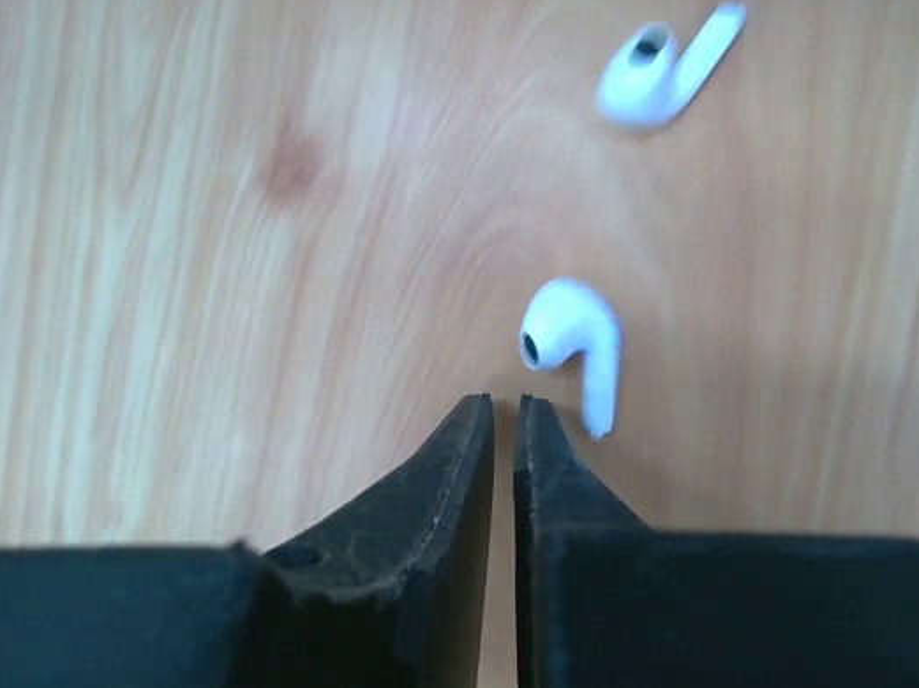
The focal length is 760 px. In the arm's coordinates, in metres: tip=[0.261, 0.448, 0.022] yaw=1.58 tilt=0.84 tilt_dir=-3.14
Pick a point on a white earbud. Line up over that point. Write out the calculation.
White earbud: pixel (568, 318)
Spot straight below the gripper: (498, 414)
Gap right in the image ≈ 0.014 m
Gap up in the image ≈ 0.019 m
Image right, in the arm's axes = (cos(yaw), sin(yaw)) = (cos(1.58), sin(1.58)) = (-0.009, 1.000)
Image up, in the arm's axes = (-sin(yaw), cos(yaw)) = (-1.000, -0.009)
Move = gap right × image right + gap up × image up = 0.014 × (-0.009, 1.000) + 0.019 × (-1.000, -0.009) = (-0.019, 0.014) m
New position = tip + move = (0.261, 0.448) + (-0.019, 0.014) = (0.242, 0.462) m
Distance to move = √((-0.019)² + 0.014²) = 0.024 m
Already lined up (within 0.02 m)? 0.024 ≥ 0.02, so no
